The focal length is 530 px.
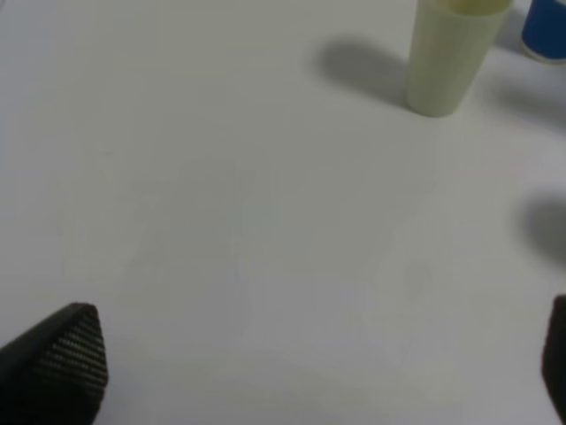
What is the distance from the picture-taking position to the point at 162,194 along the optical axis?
404mm

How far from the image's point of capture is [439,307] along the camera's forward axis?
0.347 meters

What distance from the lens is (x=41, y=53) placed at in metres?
0.495

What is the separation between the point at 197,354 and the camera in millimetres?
336

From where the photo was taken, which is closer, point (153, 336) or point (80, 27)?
point (153, 336)

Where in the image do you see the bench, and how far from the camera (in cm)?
(221, 221), 38.9 cm

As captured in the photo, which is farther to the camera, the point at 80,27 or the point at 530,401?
the point at 80,27

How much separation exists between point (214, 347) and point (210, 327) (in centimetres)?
1.4

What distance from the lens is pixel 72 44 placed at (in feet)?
1.640

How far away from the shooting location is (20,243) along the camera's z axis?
38.5 centimetres

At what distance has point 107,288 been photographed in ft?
1.192

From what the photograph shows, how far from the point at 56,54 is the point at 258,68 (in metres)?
0.188

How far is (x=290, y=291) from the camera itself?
14.04 inches

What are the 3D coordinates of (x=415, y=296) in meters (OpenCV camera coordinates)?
(0.083, 0.052, 0.352)

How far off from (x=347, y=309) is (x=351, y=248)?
46 millimetres

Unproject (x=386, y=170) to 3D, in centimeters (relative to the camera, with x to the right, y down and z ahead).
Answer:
(7.5, -3.5, 40.9)

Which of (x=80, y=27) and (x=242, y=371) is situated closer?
(x=242, y=371)

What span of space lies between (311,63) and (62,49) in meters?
0.230
